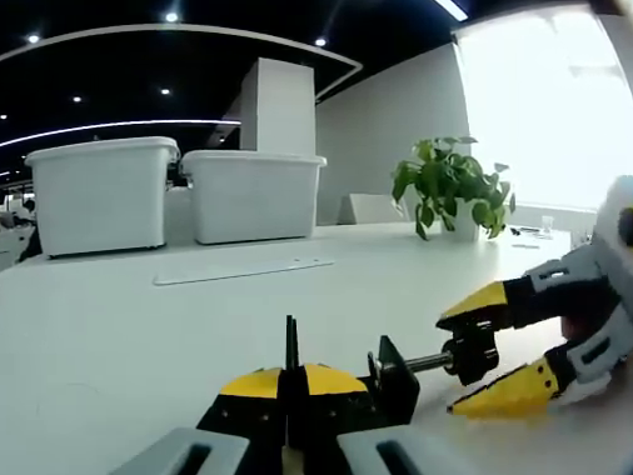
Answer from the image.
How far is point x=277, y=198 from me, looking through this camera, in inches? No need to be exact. 28
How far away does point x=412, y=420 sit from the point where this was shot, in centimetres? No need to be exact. 10
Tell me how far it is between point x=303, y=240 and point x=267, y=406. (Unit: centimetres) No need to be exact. 68
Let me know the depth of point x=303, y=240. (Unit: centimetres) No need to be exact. 75
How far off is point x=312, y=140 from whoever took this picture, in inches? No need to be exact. 123
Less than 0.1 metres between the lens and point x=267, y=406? yep
